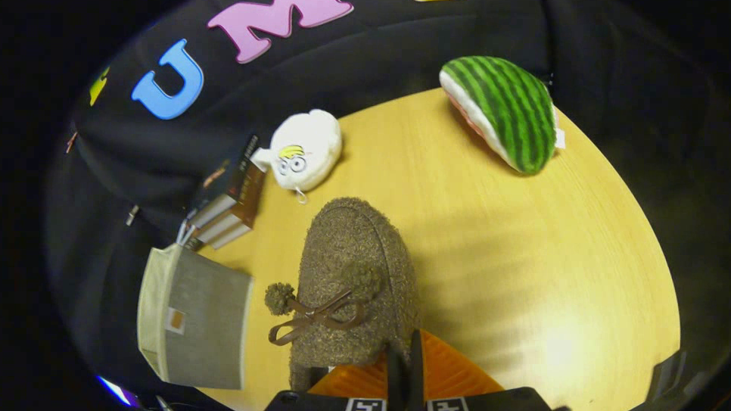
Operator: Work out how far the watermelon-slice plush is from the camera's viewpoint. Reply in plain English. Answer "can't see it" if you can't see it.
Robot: It's about 26.3 centimeters away.
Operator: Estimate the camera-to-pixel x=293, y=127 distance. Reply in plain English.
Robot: I'd estimate 46.3 centimeters.
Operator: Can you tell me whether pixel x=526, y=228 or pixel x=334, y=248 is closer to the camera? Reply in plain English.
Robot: Pretty sure it's pixel x=334, y=248.
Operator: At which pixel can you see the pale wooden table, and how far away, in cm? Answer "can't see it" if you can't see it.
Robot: x=561, y=255, 20.7 centimeters
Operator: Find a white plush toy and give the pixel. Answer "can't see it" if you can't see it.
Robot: x=303, y=149
